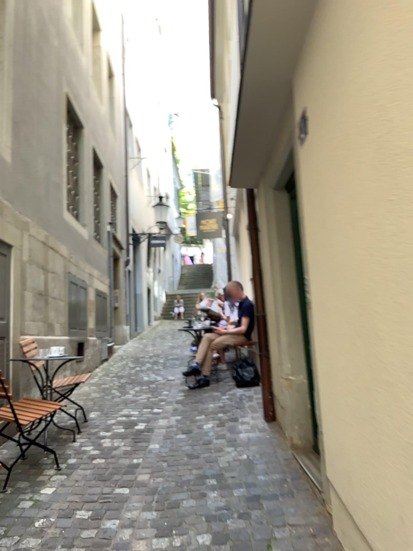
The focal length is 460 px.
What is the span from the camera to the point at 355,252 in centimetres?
172

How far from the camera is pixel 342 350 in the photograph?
196cm

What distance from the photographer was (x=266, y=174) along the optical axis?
162 inches

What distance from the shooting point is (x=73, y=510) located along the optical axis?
2.74 metres

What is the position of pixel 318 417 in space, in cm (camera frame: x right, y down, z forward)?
(61, 79, 254)

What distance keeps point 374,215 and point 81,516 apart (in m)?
2.34

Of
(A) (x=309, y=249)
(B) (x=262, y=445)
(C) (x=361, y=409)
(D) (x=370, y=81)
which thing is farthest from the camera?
(B) (x=262, y=445)

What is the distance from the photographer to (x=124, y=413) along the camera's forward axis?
4.84m

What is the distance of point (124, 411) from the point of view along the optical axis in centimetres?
493

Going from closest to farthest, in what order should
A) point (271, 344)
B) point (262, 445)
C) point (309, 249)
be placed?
point (309, 249)
point (262, 445)
point (271, 344)

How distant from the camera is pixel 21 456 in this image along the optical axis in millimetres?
3535

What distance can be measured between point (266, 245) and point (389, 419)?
2.66m

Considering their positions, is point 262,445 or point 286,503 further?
point 262,445

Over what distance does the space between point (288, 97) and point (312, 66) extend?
0.53m

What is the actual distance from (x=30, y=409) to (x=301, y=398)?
77.0 inches

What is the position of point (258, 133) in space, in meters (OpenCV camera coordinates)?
(0.36, -1.01, 3.33)

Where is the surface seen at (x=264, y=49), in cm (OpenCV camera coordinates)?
(30, -116, 239)

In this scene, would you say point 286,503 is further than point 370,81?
Yes

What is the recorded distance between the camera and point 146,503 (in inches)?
110

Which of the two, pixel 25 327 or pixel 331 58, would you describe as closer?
pixel 331 58

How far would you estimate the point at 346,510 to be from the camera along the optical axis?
2.05 meters

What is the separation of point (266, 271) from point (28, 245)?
248cm

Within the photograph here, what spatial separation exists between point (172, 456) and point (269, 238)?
1925 millimetres
